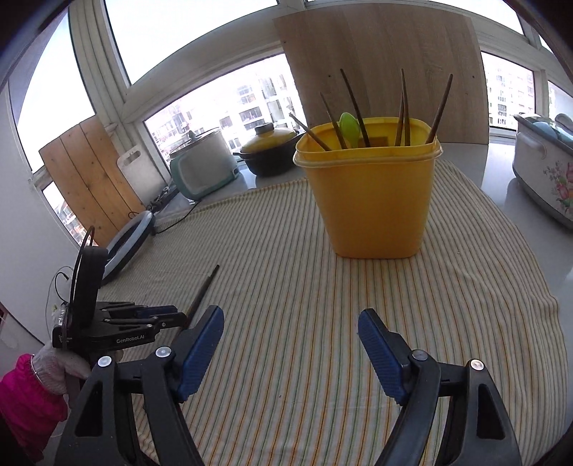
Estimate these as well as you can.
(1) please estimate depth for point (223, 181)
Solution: 569 mm
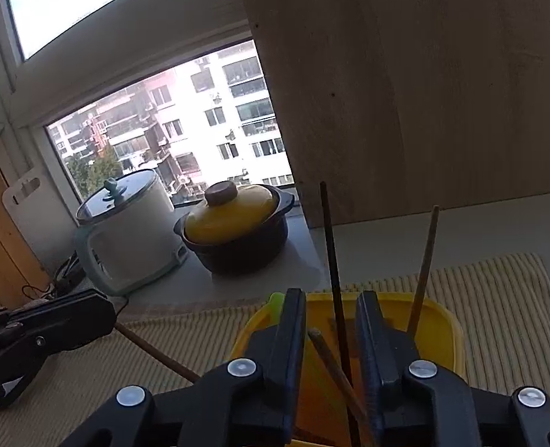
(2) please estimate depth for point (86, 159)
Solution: 775 mm
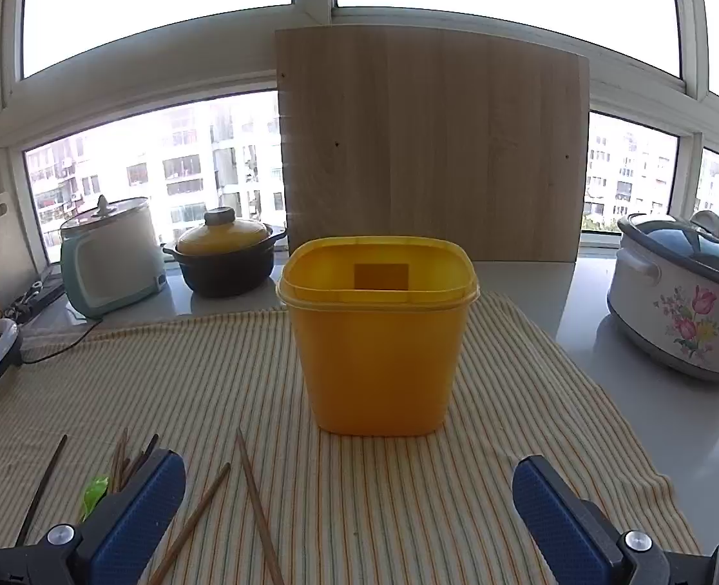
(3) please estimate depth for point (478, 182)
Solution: 645 mm
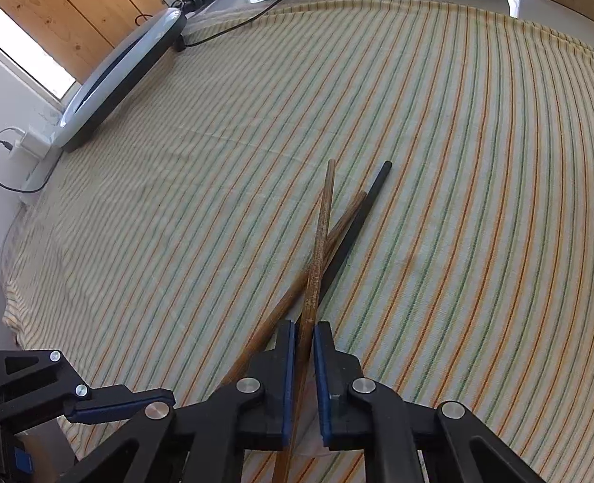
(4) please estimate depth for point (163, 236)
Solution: 182 mm
